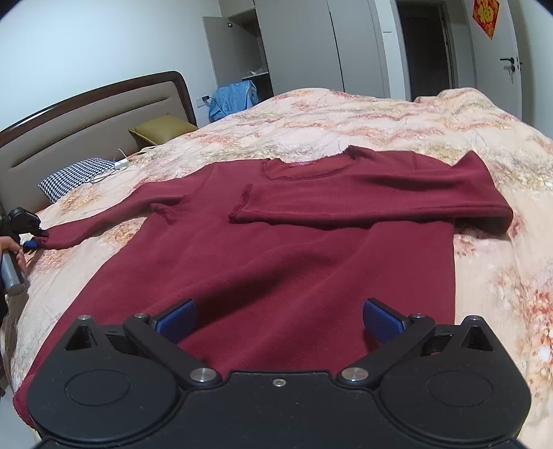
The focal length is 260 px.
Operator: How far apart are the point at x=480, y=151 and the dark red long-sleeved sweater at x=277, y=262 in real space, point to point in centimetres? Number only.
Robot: 46.8
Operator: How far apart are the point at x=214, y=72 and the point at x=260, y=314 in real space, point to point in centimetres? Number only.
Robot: 301.1
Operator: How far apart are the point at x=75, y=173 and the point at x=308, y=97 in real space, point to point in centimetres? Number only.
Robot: 131.5
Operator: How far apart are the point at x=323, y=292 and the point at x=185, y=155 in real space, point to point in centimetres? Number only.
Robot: 68.8
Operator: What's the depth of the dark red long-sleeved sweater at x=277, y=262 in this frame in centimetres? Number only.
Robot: 21.1
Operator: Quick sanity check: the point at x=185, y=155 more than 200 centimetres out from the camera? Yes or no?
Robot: no
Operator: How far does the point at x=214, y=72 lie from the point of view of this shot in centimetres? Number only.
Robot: 240.3
